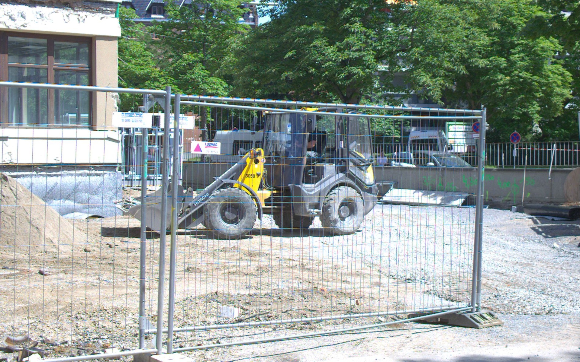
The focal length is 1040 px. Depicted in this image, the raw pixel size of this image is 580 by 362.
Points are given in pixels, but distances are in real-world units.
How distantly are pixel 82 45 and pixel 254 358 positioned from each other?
22419mm

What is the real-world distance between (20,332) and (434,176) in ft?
78.9

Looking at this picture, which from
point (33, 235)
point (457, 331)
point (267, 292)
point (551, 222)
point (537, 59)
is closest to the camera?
point (457, 331)

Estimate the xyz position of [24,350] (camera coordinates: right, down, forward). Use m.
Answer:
(-2.04, 1.33, 8.00)

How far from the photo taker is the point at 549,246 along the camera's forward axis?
17864mm

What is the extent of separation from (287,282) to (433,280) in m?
2.00

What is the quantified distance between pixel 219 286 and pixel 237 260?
3372mm

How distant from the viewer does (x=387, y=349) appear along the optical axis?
8412mm

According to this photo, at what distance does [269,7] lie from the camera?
41172 millimetres

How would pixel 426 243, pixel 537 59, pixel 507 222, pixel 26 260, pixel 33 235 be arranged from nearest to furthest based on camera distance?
pixel 26 260
pixel 33 235
pixel 426 243
pixel 507 222
pixel 537 59

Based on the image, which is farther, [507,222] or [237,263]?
[507,222]

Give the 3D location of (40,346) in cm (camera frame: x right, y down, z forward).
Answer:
(-193, 131, 805)

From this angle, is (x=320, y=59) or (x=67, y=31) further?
(x=320, y=59)

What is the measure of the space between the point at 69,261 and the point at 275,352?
686 cm

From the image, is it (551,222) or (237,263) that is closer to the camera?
(237,263)

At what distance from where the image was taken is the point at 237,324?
30.4ft

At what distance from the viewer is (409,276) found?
1388 cm

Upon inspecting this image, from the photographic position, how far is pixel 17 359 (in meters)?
7.91

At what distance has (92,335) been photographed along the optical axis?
888 centimetres

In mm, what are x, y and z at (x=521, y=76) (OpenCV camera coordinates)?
(11996, -5160, 53091)

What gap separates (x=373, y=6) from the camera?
38199 millimetres

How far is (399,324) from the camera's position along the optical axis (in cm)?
981

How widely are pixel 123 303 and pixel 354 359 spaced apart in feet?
12.1
